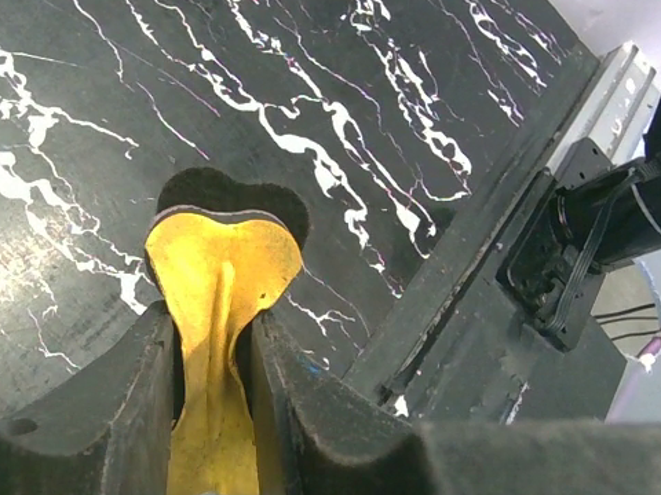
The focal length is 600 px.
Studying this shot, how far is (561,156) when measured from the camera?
51.3 centimetres

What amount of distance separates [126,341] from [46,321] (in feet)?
0.458

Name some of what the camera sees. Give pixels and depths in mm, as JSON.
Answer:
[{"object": "yellow eraser", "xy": [221, 255], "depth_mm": 128}]

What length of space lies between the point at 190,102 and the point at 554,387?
0.937ft

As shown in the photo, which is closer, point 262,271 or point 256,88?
point 262,271

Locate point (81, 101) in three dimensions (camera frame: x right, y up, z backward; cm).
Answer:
(-12.0, 7.2, -27.4)

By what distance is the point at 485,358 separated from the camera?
0.380 metres

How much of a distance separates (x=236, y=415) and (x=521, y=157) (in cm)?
39.8

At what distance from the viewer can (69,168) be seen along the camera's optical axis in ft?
0.845

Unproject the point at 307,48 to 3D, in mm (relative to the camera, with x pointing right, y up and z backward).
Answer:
(-15, 127, -384)

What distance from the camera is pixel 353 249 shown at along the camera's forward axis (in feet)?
1.132

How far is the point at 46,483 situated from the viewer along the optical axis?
0.136ft

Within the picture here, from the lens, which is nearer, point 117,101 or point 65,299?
point 65,299

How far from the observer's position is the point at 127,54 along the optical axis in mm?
299

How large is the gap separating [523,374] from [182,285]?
313 millimetres

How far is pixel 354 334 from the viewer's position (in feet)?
1.065

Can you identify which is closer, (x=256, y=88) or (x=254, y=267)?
(x=254, y=267)

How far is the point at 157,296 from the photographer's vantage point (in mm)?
263
